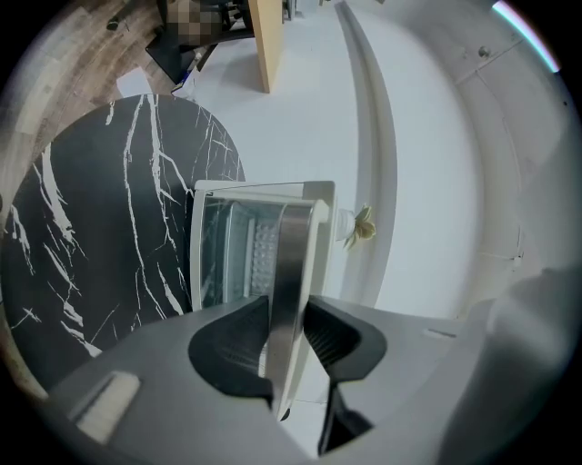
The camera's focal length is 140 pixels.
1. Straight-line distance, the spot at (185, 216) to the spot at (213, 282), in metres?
I get 0.133 m.
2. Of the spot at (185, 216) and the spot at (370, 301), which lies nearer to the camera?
Should be the spot at (185, 216).
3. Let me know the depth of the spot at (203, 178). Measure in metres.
Somewhere near 0.261 m.
